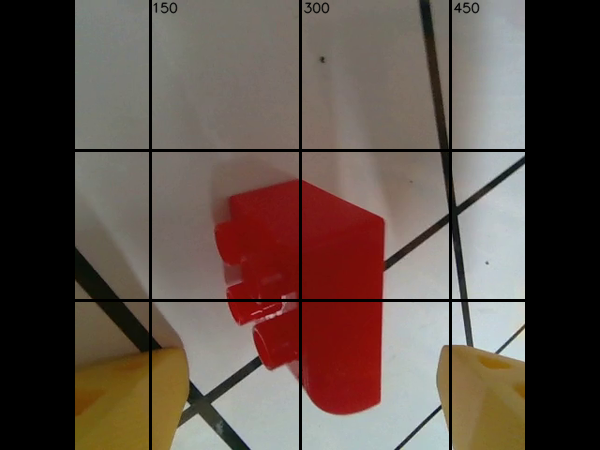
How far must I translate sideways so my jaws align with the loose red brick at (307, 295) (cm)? Left: 0.1 cm
